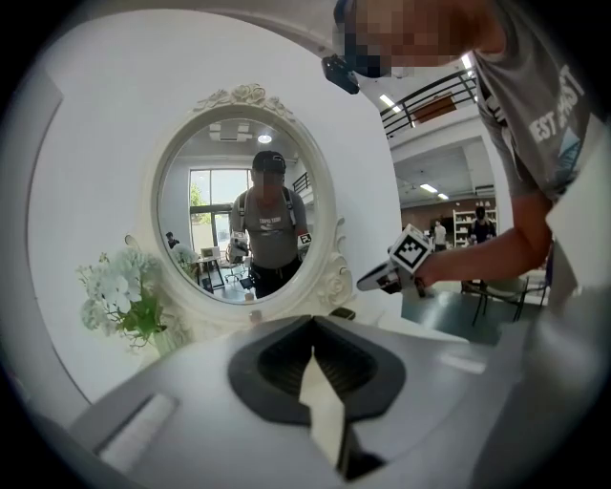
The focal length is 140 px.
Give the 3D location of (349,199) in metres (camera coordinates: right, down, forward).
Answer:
(0.166, -0.184, 0.552)

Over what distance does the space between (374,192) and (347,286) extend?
48.2 cm

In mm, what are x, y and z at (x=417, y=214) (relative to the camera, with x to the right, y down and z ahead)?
(4062, -1133, 4562)

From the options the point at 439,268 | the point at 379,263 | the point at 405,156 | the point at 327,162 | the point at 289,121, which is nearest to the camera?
the point at 439,268

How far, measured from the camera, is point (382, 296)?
724 mm

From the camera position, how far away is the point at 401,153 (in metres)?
2.53

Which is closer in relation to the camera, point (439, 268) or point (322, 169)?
point (439, 268)

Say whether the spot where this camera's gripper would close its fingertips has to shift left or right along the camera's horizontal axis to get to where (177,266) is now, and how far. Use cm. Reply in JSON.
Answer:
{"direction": "left", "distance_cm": 33.5}

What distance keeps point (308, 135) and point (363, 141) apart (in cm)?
39.0

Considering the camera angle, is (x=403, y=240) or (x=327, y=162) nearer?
(x=403, y=240)

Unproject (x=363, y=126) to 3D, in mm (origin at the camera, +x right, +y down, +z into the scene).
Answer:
(305, -661, 642)

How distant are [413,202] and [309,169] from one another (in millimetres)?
5819

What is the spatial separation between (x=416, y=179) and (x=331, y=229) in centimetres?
504.5

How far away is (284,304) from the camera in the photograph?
40.1 centimetres

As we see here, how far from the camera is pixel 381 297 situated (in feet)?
2.36

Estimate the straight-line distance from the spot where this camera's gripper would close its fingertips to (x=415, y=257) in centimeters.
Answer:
26.8

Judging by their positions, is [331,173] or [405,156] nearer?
[331,173]

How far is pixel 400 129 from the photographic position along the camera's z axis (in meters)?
2.43

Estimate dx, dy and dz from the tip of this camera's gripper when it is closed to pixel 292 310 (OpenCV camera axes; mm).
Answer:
(-58, 156, 320)

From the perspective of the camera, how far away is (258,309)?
366 mm

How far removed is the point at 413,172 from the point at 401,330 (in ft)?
15.04

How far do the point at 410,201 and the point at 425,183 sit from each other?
875mm

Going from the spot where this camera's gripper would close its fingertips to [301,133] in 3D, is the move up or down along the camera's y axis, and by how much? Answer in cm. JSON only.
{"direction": "up", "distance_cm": 42.1}

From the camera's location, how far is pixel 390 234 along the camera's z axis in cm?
76.9

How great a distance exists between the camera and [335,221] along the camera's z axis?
48.1 centimetres

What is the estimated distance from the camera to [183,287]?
0.28 metres

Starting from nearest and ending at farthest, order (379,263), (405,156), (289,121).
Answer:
(289,121) → (379,263) → (405,156)
